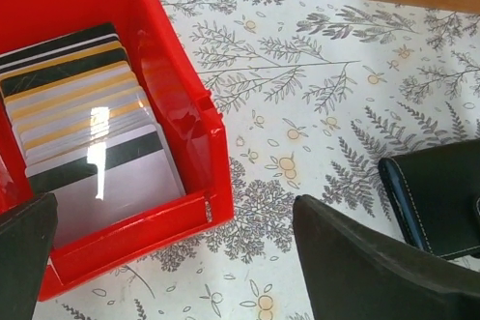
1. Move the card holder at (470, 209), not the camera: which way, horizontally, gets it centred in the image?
left
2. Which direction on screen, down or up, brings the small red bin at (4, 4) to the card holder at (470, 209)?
down
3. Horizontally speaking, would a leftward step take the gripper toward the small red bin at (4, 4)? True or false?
True.
